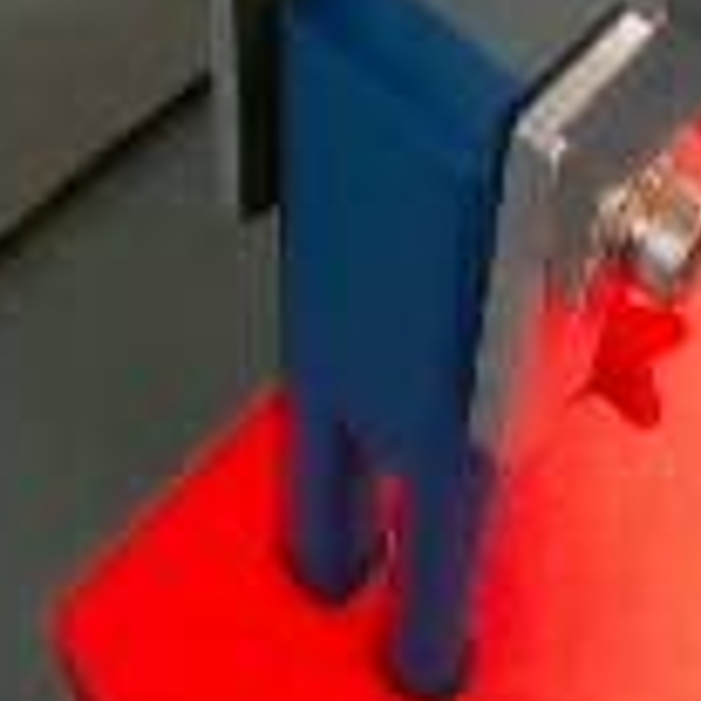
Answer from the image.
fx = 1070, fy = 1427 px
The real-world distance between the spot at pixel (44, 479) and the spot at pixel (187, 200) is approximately 85 mm.
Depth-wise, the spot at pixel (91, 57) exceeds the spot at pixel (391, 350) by 177 mm.
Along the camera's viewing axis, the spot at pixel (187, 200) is 328 mm out.
